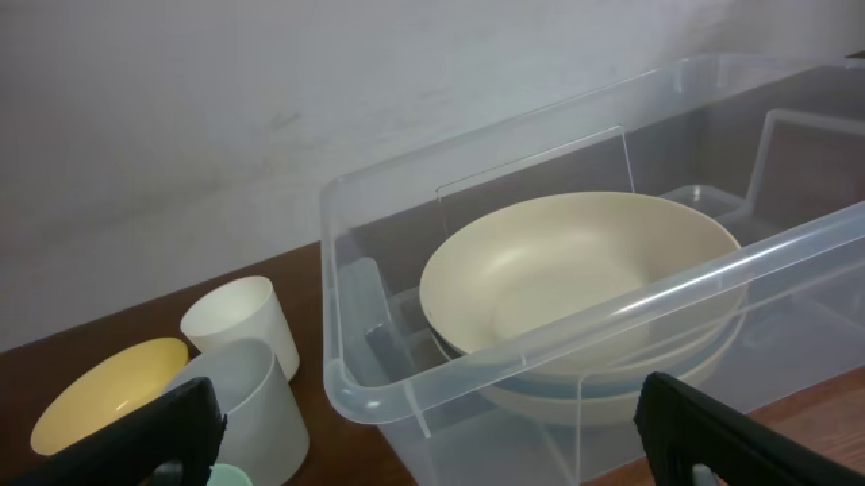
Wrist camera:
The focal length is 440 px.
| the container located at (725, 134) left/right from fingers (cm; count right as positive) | 27.4 |
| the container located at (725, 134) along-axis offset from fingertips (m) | 0.344 |
